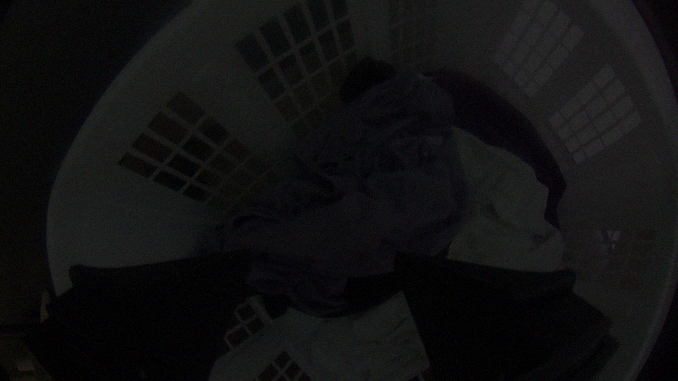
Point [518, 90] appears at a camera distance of 24 cm.
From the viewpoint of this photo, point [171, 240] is 21 cm away.
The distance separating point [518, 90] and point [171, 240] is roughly 48 cm.
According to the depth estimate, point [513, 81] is 24 cm from the camera.
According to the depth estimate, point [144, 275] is 5 cm from the camera.
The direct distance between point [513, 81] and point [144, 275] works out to 42 cm.
